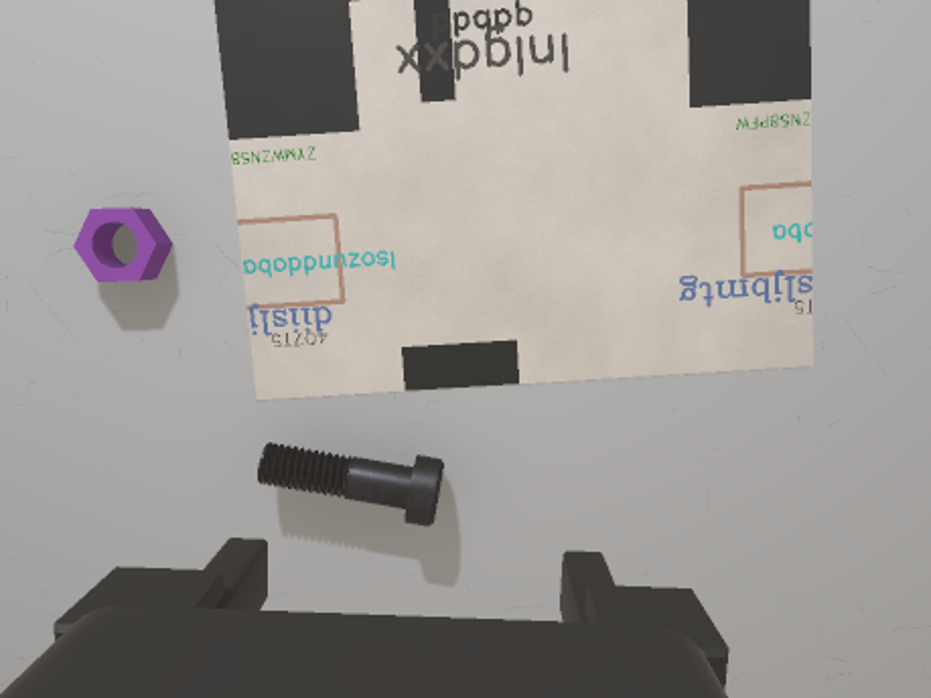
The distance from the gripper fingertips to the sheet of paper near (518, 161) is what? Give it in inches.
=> 6.2 in
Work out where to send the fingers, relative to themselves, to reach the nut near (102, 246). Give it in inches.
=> left by 4.8 in; up by 2.8 in; forward by 4.4 in
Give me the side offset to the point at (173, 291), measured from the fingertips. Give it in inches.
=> left by 3.9 in
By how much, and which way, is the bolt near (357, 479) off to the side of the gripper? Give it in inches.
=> left by 1.1 in
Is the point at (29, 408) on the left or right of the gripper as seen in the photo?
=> left
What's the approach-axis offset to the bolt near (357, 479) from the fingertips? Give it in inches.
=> 3.8 in
